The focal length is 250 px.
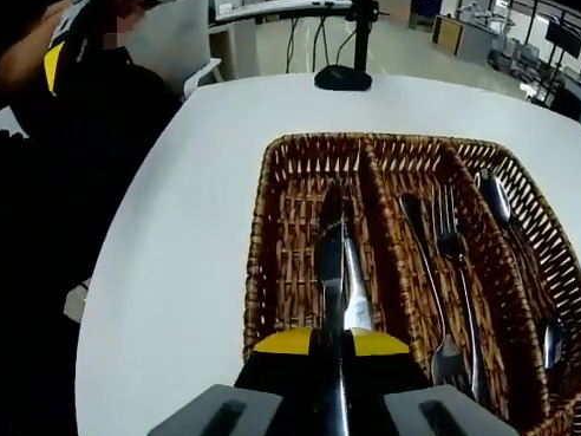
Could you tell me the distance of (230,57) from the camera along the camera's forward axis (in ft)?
5.049

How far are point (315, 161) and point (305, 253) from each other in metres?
0.087

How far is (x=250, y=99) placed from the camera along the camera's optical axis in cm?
38.9

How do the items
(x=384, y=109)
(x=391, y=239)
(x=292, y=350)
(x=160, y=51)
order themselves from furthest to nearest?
(x=160, y=51) > (x=384, y=109) > (x=391, y=239) > (x=292, y=350)

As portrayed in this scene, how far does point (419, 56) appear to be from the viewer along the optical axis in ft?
10.188

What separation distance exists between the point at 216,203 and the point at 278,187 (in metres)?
0.069

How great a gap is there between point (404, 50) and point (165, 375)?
481.5 centimetres

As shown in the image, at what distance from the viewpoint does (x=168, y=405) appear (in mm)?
130

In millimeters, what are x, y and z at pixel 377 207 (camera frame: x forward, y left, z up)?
(172, -62, 8)

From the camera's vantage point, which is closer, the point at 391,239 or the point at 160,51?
the point at 391,239

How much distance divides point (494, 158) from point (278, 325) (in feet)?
0.864

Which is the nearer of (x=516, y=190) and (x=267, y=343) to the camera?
(x=267, y=343)

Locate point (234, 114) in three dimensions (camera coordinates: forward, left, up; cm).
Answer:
(36.3, 9.2, 16.1)

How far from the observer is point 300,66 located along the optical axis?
2722 mm

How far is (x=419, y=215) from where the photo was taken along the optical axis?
19.9 centimetres

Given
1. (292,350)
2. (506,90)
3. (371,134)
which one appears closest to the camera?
(292,350)

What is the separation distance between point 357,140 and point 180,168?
21.6 cm

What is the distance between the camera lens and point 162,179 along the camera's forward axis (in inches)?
11.21

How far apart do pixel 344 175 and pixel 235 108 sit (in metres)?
0.244

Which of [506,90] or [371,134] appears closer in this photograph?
[371,134]

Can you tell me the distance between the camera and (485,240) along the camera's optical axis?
14.7 centimetres

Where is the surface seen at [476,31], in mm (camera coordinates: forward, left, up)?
(2598, -3170, 3491)

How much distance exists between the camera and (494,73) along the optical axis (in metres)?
2.894
